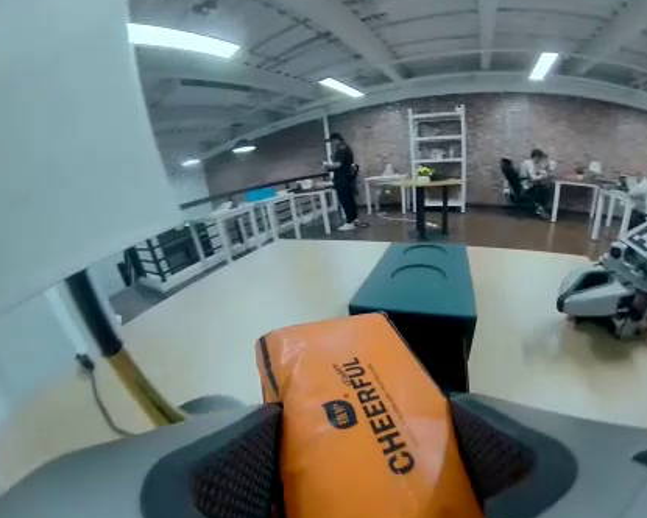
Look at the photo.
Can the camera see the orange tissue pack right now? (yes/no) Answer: yes
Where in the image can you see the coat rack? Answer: The camera can't see the coat rack from here.
